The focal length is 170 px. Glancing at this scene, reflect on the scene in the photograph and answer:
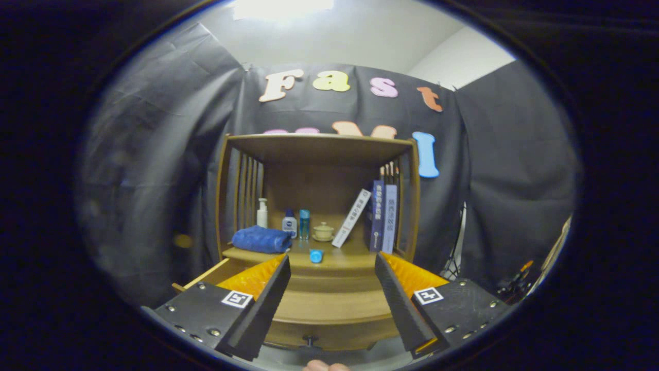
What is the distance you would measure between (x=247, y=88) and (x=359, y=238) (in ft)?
4.159

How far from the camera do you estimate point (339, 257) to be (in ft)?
1.569

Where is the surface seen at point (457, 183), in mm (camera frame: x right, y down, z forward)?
(822, -65, 895)

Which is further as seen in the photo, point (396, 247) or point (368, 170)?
point (368, 170)

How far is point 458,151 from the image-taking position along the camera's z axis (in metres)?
0.886

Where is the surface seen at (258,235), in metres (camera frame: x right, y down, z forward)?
(-0.233, 0.152, 0.469)

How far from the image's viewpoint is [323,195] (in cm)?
76.0

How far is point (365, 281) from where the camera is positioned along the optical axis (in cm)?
39.2

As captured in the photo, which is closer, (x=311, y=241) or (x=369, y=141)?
(x=369, y=141)

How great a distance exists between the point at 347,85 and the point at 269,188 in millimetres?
883

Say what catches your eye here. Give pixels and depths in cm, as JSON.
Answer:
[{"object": "wooden cabinet", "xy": [319, 149], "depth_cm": 52.4}, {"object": "rolled blue towel", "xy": [261, 239], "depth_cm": 45.2}, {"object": "countertop", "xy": [350, 260], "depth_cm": 45.0}, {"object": "lidded cup", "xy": [323, 231], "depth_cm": 64.0}, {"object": "white pump bottle", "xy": [262, 212], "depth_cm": 64.0}]

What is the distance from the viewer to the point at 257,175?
25.63 inches

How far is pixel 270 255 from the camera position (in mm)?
444

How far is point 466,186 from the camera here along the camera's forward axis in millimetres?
939

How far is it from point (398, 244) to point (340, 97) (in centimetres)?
94.1

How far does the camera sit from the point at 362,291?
15.47 inches

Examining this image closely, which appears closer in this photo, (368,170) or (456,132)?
(368,170)

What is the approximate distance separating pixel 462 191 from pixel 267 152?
118.8 cm
